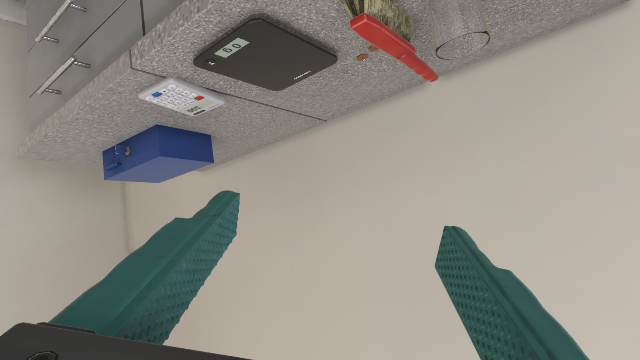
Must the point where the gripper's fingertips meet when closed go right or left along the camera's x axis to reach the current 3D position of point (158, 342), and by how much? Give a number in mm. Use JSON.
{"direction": "left", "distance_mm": 58}

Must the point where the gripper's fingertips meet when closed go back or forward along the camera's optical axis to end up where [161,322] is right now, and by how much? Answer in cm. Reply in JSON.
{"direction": "back", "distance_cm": 8.8}

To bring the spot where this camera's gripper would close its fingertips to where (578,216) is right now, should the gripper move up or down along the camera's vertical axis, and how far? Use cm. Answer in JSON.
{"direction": "down", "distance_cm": 4.5}

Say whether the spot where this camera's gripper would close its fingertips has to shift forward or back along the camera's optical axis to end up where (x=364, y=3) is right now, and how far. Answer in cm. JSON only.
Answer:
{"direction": "forward", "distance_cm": 35.5}

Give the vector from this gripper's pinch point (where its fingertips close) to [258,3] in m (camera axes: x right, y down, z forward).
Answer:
(-0.098, -0.280, 0.363)

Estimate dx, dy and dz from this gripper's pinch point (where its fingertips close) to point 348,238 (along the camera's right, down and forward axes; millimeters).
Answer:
(69, 135, 885)

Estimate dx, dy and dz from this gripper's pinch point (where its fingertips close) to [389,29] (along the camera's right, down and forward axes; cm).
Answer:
(9.6, -25.4, 39.2)

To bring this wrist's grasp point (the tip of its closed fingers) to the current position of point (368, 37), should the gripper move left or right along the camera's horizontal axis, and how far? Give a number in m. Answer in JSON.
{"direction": "right", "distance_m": 0.063}

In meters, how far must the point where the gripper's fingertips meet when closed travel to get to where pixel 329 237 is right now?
0.934

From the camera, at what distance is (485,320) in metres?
0.140

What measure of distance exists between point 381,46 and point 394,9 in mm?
62

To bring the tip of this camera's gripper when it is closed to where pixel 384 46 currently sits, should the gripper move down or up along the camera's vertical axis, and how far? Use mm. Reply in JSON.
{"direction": "up", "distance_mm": 238}

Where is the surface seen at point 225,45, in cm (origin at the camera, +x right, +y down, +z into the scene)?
(-15.1, -21.4, 63.0)

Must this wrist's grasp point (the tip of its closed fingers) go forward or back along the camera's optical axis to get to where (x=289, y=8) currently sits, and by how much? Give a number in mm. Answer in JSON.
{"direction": "forward", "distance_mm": 386}

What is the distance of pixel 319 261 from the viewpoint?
45.22 inches

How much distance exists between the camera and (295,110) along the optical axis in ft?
3.334

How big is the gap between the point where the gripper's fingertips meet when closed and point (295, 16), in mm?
497

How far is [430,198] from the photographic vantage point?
0.953 metres

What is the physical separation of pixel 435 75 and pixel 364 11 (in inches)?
9.89
